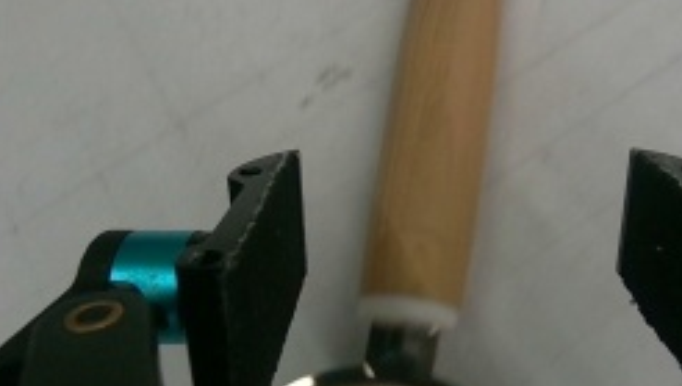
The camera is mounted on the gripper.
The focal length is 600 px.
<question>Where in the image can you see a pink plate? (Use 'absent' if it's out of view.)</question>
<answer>absent</answer>
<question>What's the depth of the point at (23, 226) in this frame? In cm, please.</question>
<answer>roughly 15.5 cm</answer>
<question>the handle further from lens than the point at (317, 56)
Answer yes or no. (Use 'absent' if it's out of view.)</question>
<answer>no</answer>
